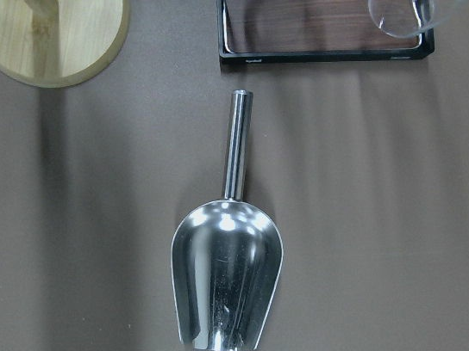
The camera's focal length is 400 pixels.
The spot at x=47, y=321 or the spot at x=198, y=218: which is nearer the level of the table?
The spot at x=47, y=321 is lower.
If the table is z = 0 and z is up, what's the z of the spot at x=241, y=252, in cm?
Its height is 3.3 centimetres.
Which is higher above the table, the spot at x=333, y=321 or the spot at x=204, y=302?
It's the spot at x=204, y=302.
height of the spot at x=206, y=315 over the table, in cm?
Its height is 1.8 centimetres.
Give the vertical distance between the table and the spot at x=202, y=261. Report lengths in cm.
It's 2.8 centimetres up.
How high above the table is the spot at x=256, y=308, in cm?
Its height is 2.3 centimetres.
